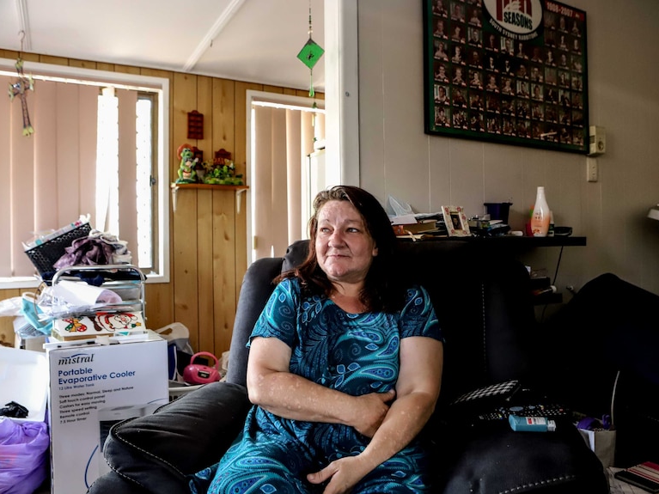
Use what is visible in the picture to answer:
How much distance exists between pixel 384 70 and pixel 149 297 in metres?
2.47

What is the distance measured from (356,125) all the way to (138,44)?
1998mm

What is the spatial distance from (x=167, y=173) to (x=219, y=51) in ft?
3.17

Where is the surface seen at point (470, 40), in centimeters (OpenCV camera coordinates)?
(64, -93, 224)

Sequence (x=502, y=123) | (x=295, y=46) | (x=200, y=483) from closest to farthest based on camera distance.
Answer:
(x=200, y=483), (x=502, y=123), (x=295, y=46)

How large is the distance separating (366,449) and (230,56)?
3018 mm

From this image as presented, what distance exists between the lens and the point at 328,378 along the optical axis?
4.42 ft

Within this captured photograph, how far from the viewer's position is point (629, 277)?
112 inches

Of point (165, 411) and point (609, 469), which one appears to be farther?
point (609, 469)

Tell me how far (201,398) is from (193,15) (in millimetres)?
2284

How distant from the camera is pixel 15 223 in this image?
3.32m

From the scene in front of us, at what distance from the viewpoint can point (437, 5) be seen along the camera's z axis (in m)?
2.16

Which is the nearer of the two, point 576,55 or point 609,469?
point 609,469

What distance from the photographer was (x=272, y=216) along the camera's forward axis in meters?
4.09

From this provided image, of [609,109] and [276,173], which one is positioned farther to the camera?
[276,173]

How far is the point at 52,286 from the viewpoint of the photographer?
2.15m

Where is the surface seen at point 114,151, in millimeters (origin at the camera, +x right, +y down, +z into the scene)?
(-1550, -689, 3648)

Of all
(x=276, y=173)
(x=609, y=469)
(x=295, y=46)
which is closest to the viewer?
(x=609, y=469)

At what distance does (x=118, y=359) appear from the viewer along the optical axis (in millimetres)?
2006

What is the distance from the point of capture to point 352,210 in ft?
4.83

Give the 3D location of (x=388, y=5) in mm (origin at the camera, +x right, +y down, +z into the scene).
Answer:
(247, -1003, 2073)

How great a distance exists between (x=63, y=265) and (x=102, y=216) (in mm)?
1175

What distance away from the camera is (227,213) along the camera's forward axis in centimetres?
392
